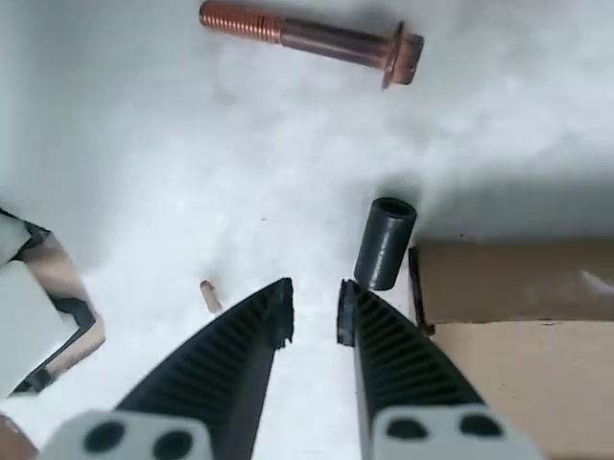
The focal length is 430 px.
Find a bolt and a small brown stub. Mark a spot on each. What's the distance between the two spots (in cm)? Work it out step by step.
Bolt: at (313, 36), depth ~ 13.4 cm
Small brown stub: at (209, 298), depth ~ 19.6 cm
Gap in the image plane ~ 10.2 cm
Depth gap = 19.6 - 13.4 = 6.2 cm
Distance = sqrt(gap in the image plane**2 + depth gap**2) = sqrt(10.2**2 + 6.2**2) = 11.9 cm
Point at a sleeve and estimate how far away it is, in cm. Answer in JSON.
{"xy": [384, 242], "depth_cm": 15.9}
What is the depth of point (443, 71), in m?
0.143
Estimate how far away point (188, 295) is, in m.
0.201
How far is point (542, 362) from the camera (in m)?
0.194
